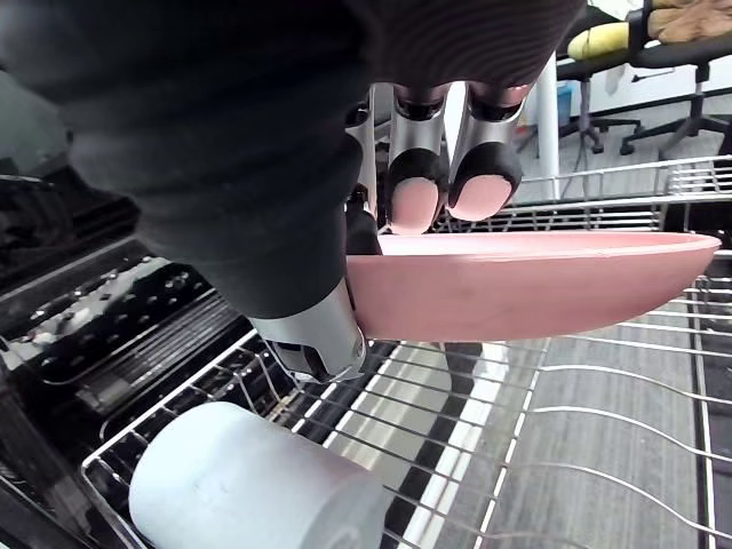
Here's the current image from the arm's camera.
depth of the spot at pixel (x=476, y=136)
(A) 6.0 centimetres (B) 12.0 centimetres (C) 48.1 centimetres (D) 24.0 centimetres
B
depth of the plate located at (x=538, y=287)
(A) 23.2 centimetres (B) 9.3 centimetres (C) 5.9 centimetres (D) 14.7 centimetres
B
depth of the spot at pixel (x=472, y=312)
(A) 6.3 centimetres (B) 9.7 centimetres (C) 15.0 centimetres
B
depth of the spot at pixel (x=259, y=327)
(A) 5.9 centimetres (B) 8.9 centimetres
B
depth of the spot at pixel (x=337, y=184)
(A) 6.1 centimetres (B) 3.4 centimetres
A
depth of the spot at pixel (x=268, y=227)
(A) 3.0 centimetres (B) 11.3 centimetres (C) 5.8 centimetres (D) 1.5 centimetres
C
